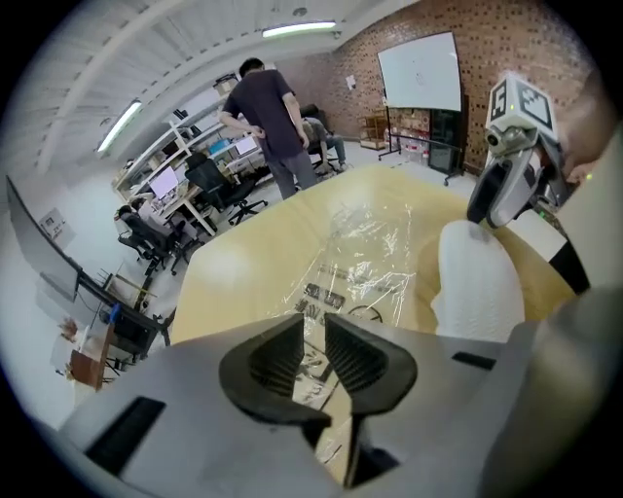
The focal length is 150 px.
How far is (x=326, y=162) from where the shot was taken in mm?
2201

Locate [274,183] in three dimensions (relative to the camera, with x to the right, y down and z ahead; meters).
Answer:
(-0.746, -1.195, 2.754)

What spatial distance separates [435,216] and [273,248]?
0.945ft

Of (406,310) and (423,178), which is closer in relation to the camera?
(406,310)

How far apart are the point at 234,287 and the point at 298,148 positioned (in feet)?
3.657

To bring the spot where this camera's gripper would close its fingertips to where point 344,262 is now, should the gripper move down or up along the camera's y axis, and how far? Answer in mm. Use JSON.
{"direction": "up", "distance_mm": 27}

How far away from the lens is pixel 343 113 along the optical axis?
3254 millimetres

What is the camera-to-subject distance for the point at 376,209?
0.251m

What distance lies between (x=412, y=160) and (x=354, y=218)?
2.674 m

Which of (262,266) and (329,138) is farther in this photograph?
(329,138)

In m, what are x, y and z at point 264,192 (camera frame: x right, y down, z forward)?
(-0.914, -0.972, 2.626)

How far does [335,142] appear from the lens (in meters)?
1.938

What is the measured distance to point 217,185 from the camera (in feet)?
5.598

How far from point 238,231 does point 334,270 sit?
0.907 feet

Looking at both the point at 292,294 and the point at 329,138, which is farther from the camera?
the point at 329,138

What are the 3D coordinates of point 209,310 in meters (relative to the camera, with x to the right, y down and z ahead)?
(-0.175, 0.116, 0.208)

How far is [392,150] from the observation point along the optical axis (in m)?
2.329

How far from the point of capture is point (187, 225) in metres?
2.077

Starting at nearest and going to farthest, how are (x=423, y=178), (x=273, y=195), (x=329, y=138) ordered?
(x=423, y=178)
(x=329, y=138)
(x=273, y=195)

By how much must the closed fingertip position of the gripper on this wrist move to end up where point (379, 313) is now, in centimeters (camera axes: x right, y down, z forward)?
(6.3, 2.2, 3.1)

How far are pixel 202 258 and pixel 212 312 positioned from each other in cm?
18.7

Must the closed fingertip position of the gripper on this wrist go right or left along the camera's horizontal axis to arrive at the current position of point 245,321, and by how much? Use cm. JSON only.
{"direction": "left", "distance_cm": 10.0}

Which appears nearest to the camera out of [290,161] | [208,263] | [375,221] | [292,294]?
[292,294]

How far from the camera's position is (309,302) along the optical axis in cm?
17.5

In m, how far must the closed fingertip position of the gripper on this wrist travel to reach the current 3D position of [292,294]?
0.088

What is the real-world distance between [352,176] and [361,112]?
3879 mm

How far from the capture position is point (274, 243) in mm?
273
